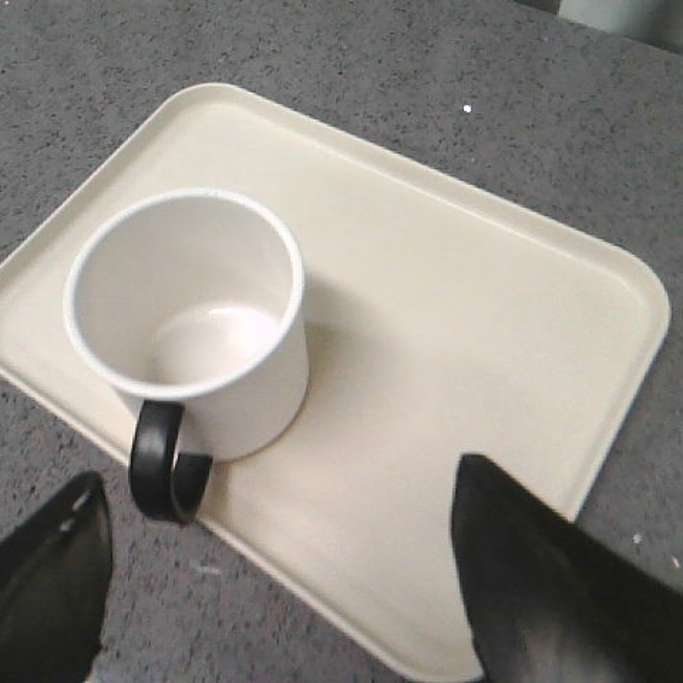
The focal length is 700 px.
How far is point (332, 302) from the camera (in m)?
0.36
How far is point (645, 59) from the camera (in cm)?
42.7
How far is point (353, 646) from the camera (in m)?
0.28
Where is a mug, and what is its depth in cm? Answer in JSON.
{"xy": [185, 290], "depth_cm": 34.3}
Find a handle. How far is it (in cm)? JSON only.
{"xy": [167, 477], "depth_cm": 25.4}
